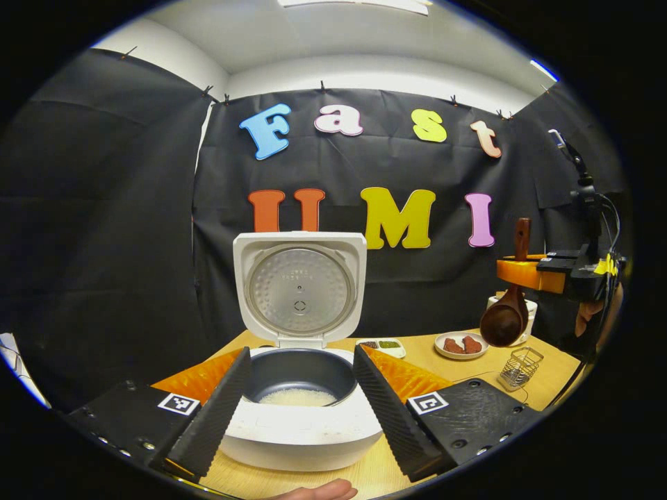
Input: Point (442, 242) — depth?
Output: 892 mm.
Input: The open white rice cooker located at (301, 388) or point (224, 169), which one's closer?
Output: The open white rice cooker located at (301, 388).
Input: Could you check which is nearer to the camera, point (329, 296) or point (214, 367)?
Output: Point (214, 367).
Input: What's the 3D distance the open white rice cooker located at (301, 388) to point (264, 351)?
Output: 129 mm.
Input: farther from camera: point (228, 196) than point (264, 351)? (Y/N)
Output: Y.
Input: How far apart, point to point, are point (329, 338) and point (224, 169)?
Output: 905 mm.
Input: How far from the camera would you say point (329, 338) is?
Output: 411 mm.
